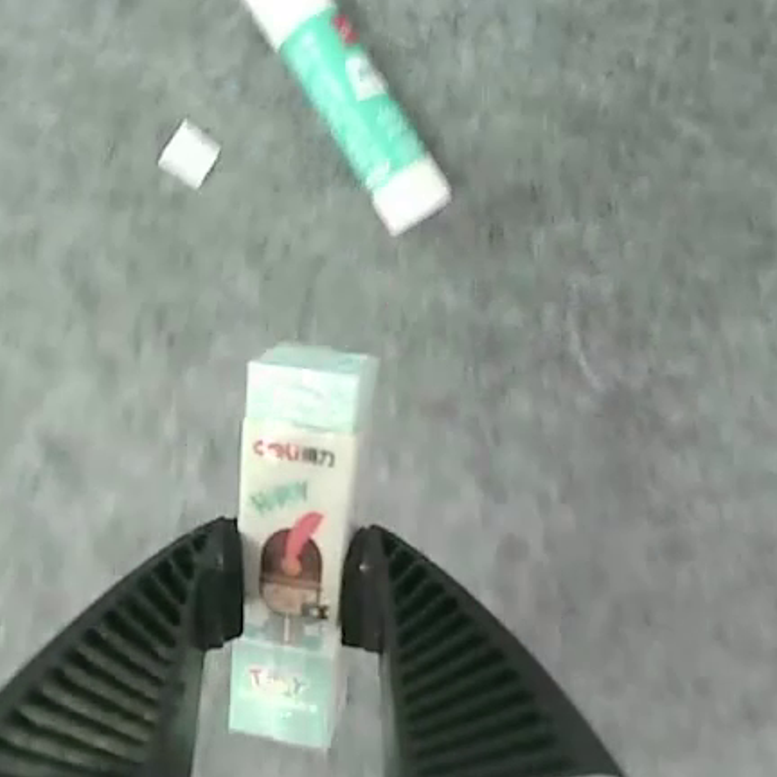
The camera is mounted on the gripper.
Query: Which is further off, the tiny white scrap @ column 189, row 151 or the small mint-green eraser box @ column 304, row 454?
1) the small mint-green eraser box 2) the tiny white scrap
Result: 2
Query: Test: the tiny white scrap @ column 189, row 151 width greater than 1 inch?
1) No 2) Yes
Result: 1
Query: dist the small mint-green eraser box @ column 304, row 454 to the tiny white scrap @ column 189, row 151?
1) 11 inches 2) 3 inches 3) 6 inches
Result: 3
